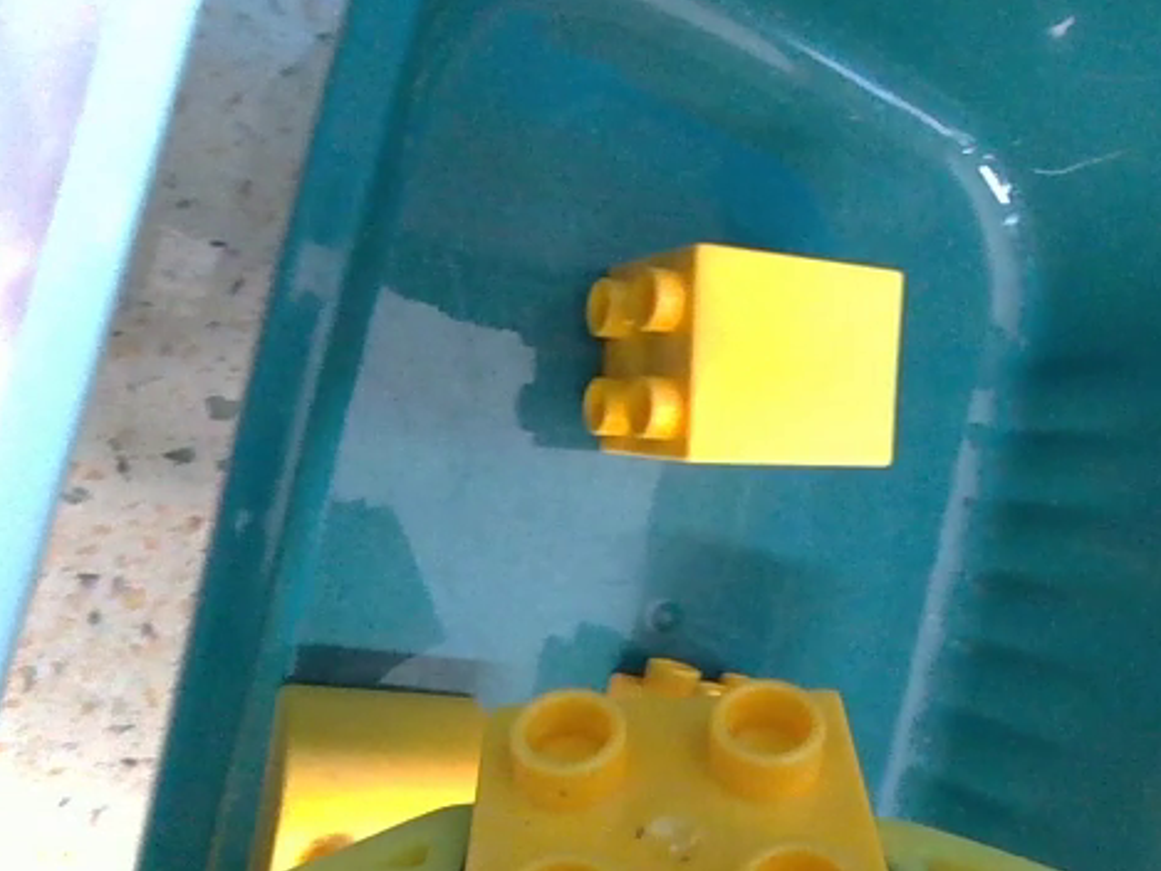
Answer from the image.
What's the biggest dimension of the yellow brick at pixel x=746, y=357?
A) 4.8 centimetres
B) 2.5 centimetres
A) 4.8 centimetres

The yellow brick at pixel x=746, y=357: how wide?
3.1 centimetres.

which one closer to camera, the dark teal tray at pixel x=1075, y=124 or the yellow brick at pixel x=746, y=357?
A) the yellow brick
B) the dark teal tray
A) the yellow brick

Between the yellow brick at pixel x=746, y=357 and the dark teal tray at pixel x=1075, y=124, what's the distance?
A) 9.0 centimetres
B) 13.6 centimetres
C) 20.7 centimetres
A) 9.0 centimetres

